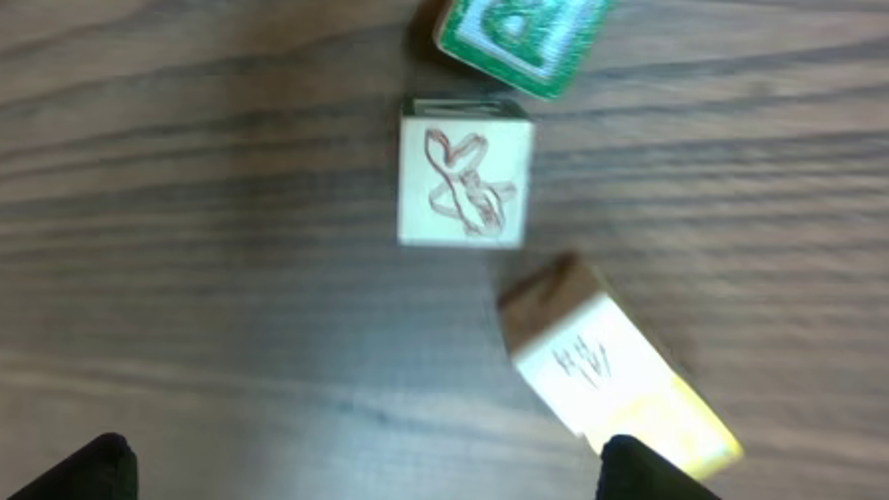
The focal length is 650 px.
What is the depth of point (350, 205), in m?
0.186
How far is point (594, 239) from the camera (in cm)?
18.4
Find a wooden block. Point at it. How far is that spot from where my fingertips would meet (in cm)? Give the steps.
Where the fingertips would meet: at (349, 472), depth ~ 9.5 cm
Wooden block: at (465, 135), depth ~ 14.5 cm
Ahead = object depth - fingertip depth = 14.5 - 9.5 = 5.0 cm
Right of the fingertips ~ 2.6 cm
Down from the fingertips ~ -5.8 cm
Straight-line distance = sqrt(ahead**2 + right**2 + down**2) = sqrt(5.0**2 + 2.6**2 + (-5.8)**2) = 8.1 cm
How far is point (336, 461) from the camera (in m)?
0.220
